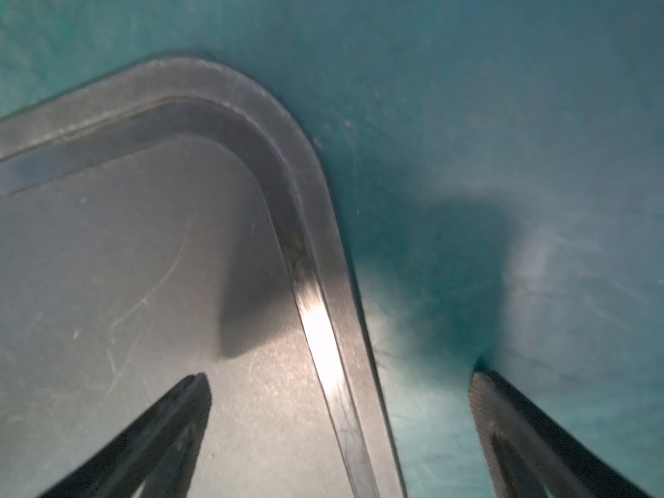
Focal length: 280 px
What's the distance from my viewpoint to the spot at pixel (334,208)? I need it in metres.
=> 0.087 m
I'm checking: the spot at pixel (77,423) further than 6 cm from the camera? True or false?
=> true
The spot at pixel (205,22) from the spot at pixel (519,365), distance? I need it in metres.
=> 0.139 m
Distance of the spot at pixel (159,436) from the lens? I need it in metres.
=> 0.071 m
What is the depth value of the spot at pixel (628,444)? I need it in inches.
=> 3.9 in
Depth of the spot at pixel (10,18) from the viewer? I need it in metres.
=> 0.083 m
